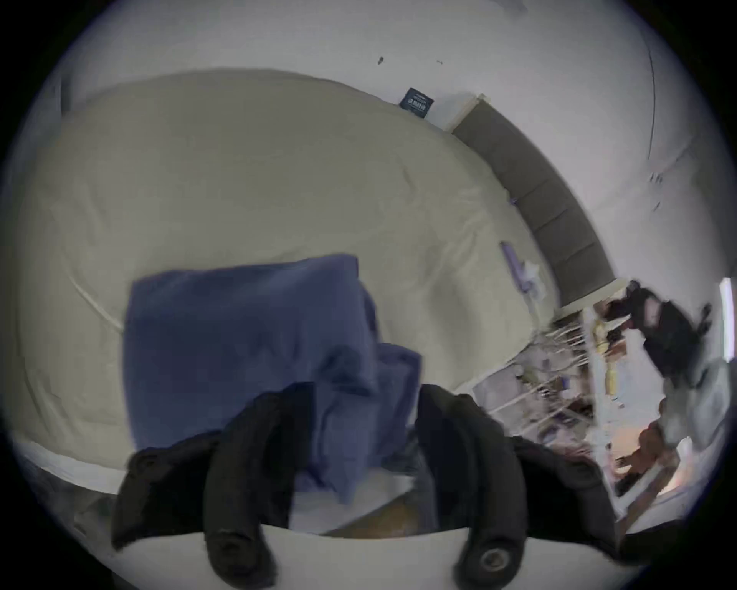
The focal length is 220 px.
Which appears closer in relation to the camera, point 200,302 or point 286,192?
point 200,302

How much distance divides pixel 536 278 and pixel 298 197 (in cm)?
74.3

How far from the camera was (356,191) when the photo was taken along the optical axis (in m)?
0.319

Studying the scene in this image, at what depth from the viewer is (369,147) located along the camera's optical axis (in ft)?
1.338

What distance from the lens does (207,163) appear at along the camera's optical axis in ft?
0.675

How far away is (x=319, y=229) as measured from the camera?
0.255m

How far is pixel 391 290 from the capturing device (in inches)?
10.90

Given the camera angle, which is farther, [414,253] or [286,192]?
[414,253]

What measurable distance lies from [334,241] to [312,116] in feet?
1.213

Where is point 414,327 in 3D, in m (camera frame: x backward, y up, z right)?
(-0.278, -0.041, 0.060)

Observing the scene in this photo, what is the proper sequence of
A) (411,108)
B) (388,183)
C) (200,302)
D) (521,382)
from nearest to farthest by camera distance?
(200,302)
(388,183)
(411,108)
(521,382)

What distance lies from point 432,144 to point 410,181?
397 millimetres

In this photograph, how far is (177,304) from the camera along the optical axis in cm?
13.7

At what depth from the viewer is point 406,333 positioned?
0.877 feet

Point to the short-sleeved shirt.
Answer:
[246, 352]

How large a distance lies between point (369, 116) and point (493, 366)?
0.740 meters

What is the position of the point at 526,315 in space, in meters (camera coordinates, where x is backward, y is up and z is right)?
(-0.500, -0.055, 0.434)

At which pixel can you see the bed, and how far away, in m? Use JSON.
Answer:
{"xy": [240, 180], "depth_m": 0.223}

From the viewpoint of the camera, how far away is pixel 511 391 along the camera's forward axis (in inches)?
46.40
